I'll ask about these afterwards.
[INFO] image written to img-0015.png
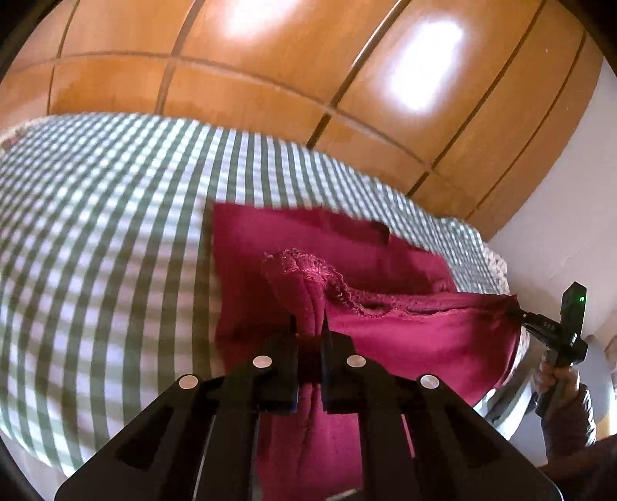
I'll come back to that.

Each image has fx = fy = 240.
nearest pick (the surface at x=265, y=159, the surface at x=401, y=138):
The surface at x=265, y=159
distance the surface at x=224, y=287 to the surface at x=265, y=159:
0.30 m
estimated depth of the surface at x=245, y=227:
0.27 m
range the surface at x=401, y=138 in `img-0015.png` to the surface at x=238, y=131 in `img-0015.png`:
0.43 m
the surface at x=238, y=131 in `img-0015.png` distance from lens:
0.45 m
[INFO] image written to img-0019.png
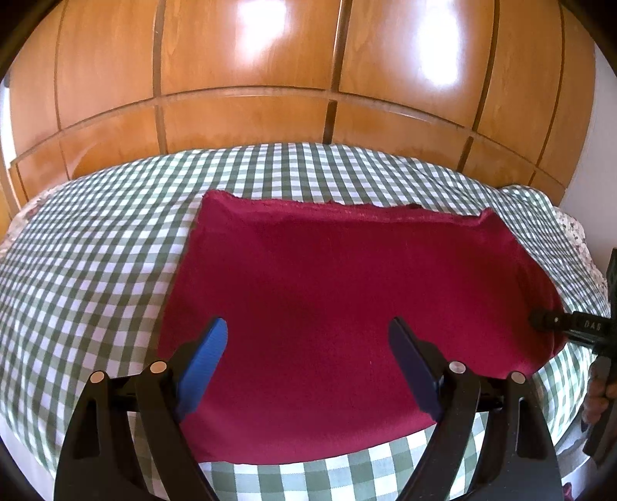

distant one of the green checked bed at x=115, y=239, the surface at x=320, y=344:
The green checked bed at x=115, y=239
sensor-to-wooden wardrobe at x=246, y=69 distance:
0.35 m
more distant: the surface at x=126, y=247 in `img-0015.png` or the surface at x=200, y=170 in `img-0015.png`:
The surface at x=200, y=170 in `img-0015.png`
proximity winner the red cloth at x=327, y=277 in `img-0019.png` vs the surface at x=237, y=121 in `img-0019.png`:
The red cloth at x=327, y=277 in `img-0019.png`
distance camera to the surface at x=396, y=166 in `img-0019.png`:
0.45 m
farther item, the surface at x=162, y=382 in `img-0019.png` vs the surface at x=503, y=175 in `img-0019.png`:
The surface at x=503, y=175 in `img-0019.png`
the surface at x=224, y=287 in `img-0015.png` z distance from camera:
0.21 m
